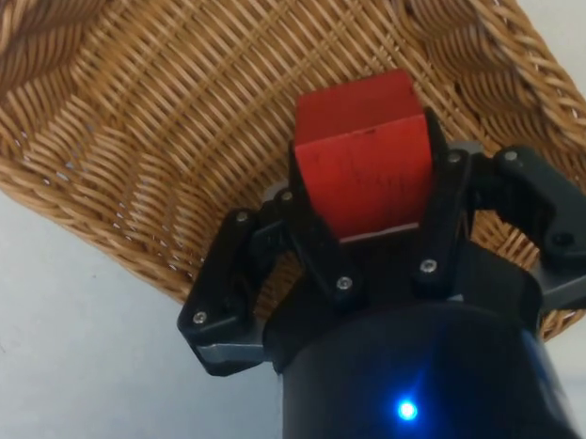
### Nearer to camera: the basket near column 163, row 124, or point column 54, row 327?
The basket near column 163, row 124.

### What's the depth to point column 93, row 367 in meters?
0.375 m.

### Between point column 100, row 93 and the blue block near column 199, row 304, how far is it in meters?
Not in this picture.

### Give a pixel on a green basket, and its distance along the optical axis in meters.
Not in the image.

